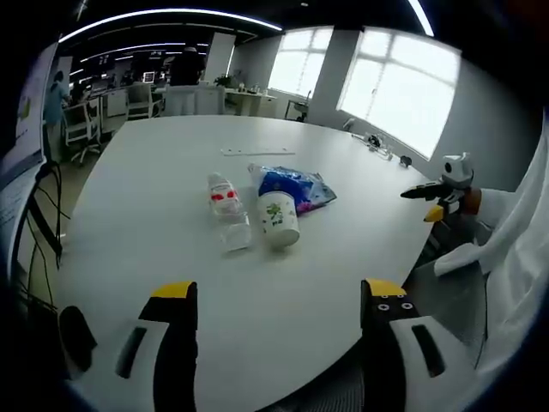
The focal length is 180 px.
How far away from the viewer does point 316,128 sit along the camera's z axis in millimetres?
1302

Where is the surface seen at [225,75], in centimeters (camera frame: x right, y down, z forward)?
(-114.0, -270.2, 297.0)

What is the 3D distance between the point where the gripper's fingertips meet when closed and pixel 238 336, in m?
0.130

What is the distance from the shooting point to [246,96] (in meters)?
3.438

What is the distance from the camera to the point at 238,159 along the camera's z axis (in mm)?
544

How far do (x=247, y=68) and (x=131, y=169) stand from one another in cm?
618.3

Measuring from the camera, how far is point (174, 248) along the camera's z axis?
0.809 feet

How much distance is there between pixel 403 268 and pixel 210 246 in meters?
0.412

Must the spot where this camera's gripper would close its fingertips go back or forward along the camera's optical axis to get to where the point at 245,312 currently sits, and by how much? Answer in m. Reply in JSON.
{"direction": "forward", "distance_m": 0.079}

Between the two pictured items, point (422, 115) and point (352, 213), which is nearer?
point (352, 213)

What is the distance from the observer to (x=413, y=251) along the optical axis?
1.266ft

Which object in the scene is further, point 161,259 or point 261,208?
point 261,208

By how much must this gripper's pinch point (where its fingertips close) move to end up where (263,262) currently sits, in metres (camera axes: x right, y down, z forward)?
(-0.022, 0.042, 0.152)

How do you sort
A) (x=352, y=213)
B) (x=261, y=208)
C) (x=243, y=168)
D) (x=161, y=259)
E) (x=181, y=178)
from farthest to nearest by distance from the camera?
(x=243, y=168), (x=352, y=213), (x=181, y=178), (x=261, y=208), (x=161, y=259)

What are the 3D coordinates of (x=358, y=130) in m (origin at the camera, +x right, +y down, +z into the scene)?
(1.248, -1.158, 2.477)

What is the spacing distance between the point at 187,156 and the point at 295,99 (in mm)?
3660

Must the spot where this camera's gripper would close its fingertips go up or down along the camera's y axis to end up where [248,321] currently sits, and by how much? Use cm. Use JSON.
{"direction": "down", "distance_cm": 9.9}

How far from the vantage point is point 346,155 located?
0.903m

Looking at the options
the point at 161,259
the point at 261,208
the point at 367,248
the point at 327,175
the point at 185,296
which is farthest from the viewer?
the point at 327,175

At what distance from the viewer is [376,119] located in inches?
87.63

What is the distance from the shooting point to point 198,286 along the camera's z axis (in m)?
0.212

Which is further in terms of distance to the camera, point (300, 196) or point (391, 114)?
point (391, 114)

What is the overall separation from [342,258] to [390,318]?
27.1 centimetres

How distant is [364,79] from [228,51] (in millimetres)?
4502

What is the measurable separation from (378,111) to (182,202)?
2.832 m

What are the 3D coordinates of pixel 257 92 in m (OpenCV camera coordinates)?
(-0.442, -2.271, 3.165)

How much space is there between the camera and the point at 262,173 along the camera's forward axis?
1.115 feet
